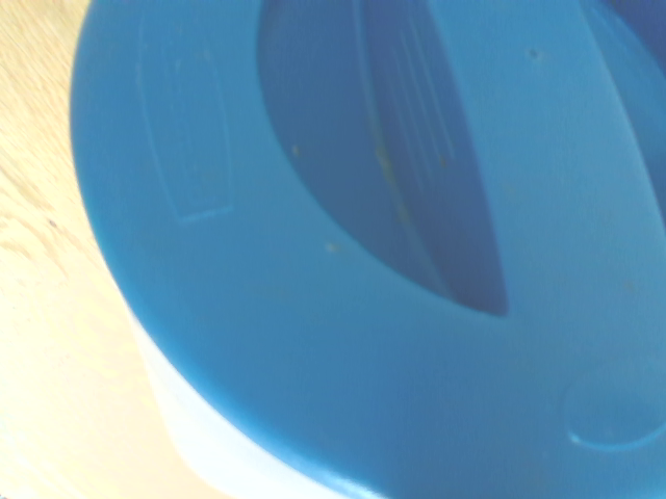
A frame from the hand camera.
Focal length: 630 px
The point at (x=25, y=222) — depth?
around 31.2 centimeters
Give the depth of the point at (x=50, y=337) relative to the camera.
around 35.1 centimeters
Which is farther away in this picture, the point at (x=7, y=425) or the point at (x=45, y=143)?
the point at (x=7, y=425)
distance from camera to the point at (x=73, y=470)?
around 40.8 centimeters
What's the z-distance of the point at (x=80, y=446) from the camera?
around 40.0 centimeters
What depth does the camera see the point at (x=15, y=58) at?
around 27.1 centimeters
